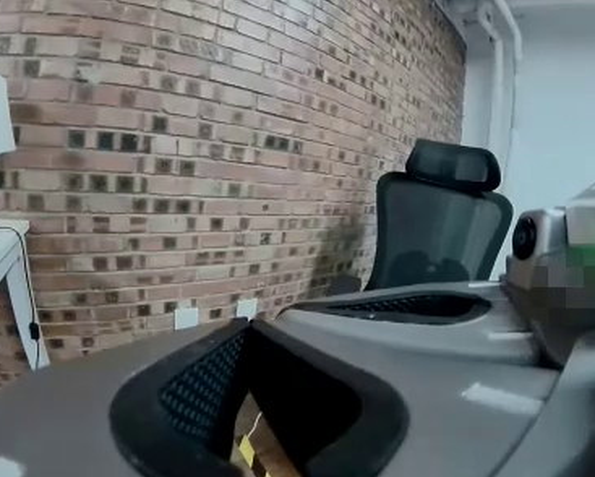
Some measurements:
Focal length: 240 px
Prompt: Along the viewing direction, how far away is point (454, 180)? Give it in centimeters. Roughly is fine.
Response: 85 cm

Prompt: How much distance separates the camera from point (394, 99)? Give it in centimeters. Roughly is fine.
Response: 122 cm

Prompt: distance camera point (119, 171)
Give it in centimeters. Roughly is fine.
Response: 54 cm

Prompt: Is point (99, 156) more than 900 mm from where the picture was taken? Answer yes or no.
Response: no

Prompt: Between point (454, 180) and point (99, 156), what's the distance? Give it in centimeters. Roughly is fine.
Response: 117 cm

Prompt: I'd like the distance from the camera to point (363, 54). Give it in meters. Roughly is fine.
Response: 0.97 m

